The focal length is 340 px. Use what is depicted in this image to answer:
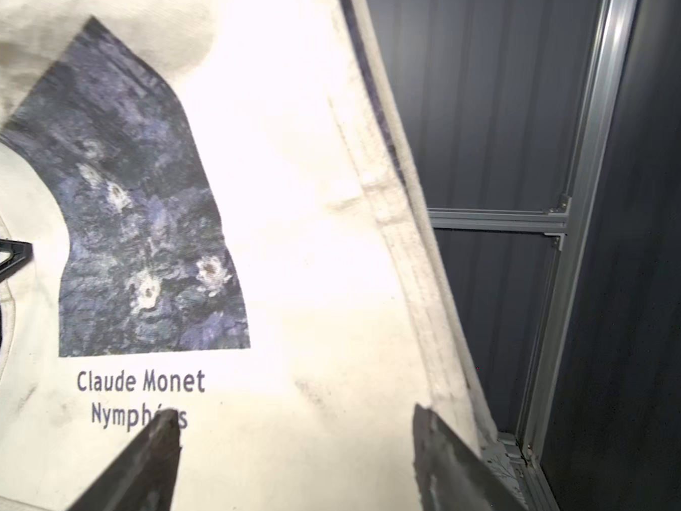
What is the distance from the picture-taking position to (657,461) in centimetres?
49.1

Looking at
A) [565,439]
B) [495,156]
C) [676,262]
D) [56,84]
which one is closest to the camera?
[56,84]

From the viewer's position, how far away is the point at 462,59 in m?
0.587

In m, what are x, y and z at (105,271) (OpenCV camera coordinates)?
(-0.164, 0.011, 0.218)

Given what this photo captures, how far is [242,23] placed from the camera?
0.132 meters

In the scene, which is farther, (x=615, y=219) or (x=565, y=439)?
(x=565, y=439)

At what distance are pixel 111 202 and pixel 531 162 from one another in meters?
0.661

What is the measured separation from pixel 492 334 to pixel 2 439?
0.768 m

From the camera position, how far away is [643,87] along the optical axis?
1.665 feet

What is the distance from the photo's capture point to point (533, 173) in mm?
642

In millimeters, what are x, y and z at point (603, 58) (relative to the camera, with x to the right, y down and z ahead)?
(400, -284, 557)

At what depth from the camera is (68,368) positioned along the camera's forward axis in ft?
0.735

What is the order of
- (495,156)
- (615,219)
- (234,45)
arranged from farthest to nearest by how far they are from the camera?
(495,156) > (615,219) > (234,45)

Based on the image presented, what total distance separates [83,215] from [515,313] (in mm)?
749

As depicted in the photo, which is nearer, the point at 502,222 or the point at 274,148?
the point at 274,148

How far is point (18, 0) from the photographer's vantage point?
13.2 cm

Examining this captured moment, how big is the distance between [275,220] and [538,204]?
24.84 inches

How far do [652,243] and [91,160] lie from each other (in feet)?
2.097

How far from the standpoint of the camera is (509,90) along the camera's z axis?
59.9 cm

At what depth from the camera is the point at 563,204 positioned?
64.7cm

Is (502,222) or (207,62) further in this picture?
(502,222)

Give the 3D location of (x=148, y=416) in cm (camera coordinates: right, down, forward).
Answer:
(-11.7, 9.1, 19.7)

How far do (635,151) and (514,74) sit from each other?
0.661 ft
